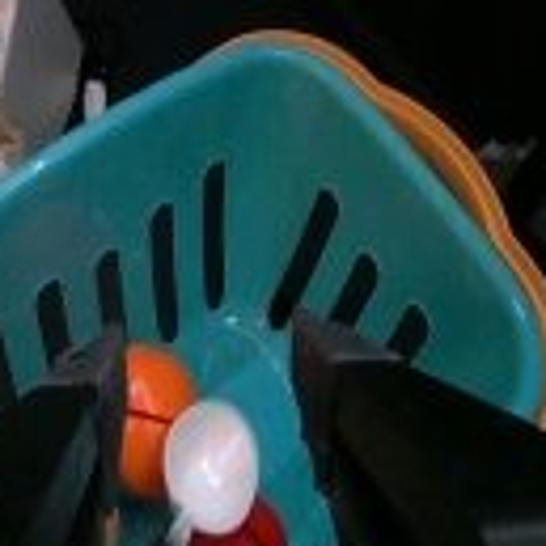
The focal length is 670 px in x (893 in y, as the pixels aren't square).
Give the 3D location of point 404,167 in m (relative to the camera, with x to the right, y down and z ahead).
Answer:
(0.059, -0.037, 0.319)

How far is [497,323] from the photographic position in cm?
29.6

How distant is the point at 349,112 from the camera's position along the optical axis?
331mm

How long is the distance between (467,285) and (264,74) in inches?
4.86

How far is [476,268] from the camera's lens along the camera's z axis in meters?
0.301

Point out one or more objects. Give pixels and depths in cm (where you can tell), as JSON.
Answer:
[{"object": "teal-blue basket", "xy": [273, 222], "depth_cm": 37.8}, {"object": "ladle", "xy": [222, 463]}]

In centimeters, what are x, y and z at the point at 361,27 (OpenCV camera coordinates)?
(6.8, -14.4, 53.3)

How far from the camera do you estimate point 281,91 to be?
0.344m

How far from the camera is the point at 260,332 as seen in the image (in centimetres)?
40.1

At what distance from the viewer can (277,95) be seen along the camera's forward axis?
13.60 inches

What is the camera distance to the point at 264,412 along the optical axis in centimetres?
38.3

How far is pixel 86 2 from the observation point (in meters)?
0.518
